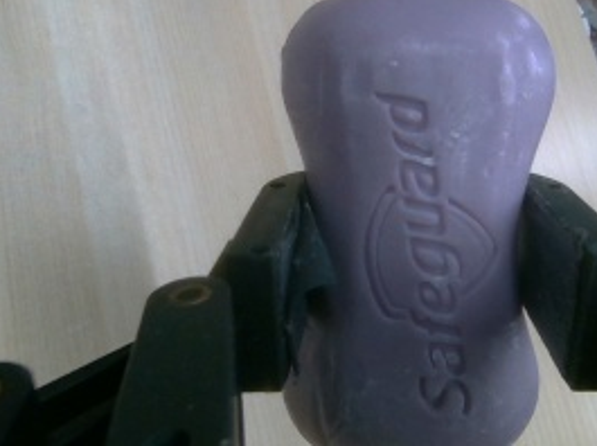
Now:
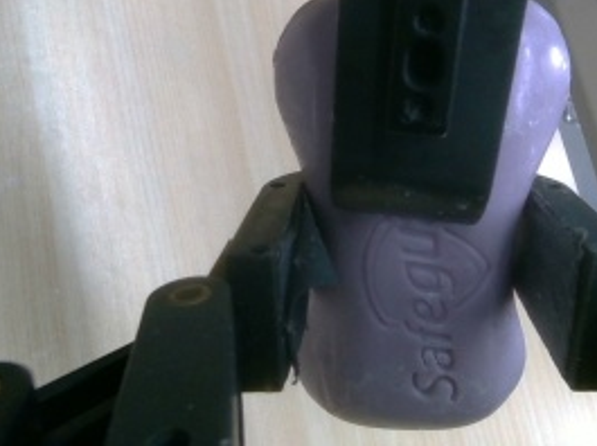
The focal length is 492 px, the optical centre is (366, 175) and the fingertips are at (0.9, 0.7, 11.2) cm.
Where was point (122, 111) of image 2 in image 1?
[146, 83]
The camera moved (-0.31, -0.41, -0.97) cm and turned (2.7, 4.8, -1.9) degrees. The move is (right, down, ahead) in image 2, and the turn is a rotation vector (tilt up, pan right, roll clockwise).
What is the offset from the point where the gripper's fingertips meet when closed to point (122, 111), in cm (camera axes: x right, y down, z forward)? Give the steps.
Same point in image 1: (146, 83)
Lens distortion: small
With the camera's turn undone = (146, 83) rotated by (-2.7, -4.8, 1.9) degrees = (100, 95)
Shift in x = 100 − 122 = -22 px
Pixels from centre = 100 − 366 = -266 px
Depth = (focal length × move right − pixels from centre × move ahead) ÷ shift = (492 × (-0.31) − (-266) × (-0.97)) ÷ (-22) = (-152.52 − 258.02) ÷ (-22) = -410.54 ÷ (-22) = 18.7 cm
Right of the camera = (x − centre x) × depth ÷ focal length = (122 − 366) × 18.7 ÷ 492 = -9.3 cm
Down from the camera = (y − centre y) × depth ÷ focal length = (111 − 175) × 18.7 ÷ 492 = -2.4 cm
Offset = (right, down, depth) − fingertips = (-9.3, -2.4, 18.7) − (0.9, 0.7, 11.2) = (-10.2, -3.1, 7.5) cm
If I closed now, would that point be between the fingertips? no
